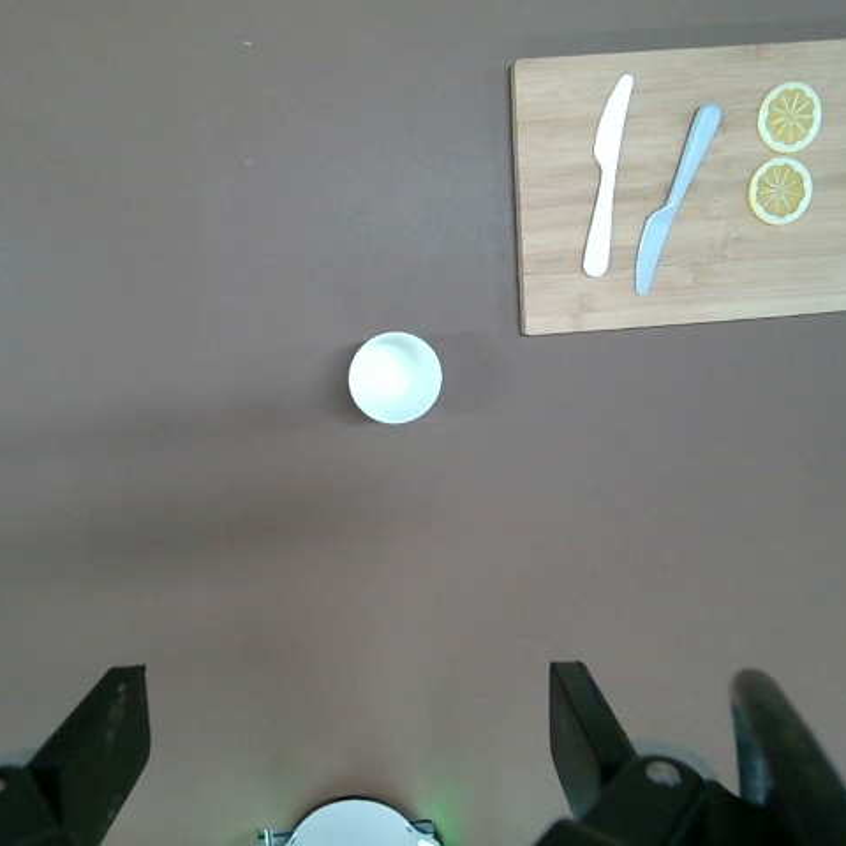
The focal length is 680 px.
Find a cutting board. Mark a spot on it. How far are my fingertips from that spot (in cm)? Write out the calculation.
Where the fingertips would meet: pixel (348, 674), depth ≈ 16.4 cm
Cutting board: pixel (732, 265), depth ≈ 62.9 cm
Forward = object depth − fingertip depth = 62.9 − 16.4 = 46.5 cm
Right of the fingertips ≈ 32.5 cm
Down from the fingertips ≈ -20.9 cm
Straight-line distance = √(forward² + right² + down²) = √(46.5² + 32.5² + (-20.9)²) = 60.5 cm
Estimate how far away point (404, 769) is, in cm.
71.8
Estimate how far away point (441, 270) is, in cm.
62.9
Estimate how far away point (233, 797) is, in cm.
71.4
